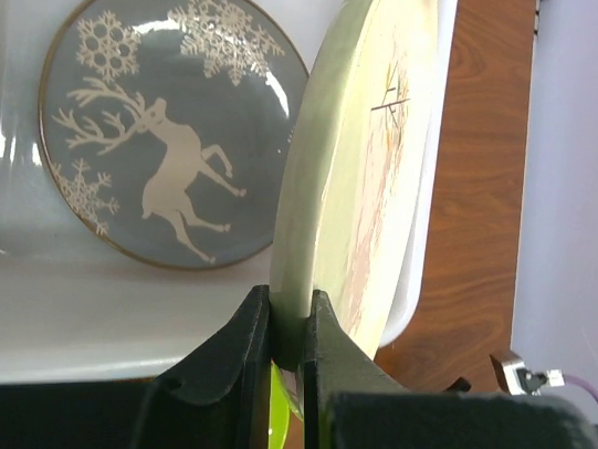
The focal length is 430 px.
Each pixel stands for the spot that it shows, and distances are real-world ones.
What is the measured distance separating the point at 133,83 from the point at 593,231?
0.651 metres

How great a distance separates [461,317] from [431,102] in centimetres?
42.7

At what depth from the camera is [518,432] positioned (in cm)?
3.0

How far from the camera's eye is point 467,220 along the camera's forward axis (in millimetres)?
568

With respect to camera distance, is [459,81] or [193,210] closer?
[193,210]

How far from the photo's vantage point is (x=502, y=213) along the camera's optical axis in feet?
2.024

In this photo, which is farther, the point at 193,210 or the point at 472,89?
the point at 472,89

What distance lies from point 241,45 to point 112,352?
0.820ft

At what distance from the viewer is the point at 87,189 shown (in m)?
0.292

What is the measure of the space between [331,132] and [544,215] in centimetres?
69.9

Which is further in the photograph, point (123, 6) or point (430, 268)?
point (430, 268)

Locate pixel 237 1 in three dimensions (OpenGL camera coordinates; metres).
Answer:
(-0.048, 0.172, -0.333)

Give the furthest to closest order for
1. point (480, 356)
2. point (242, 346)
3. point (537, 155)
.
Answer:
point (537, 155) > point (480, 356) > point (242, 346)

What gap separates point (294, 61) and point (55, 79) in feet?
0.594

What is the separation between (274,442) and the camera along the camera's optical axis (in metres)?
0.391

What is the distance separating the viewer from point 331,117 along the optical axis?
106mm

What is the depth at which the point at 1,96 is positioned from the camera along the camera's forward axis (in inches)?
10.64

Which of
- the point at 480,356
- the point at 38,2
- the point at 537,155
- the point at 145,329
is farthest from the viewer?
the point at 537,155

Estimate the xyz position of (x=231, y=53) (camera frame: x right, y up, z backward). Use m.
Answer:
(-0.053, 0.135, -0.344)

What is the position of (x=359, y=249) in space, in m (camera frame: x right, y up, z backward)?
(0.028, -0.011, -0.196)

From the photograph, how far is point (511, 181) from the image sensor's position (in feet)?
2.043

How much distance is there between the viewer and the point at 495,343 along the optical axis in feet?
2.121

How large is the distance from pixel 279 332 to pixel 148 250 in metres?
0.231
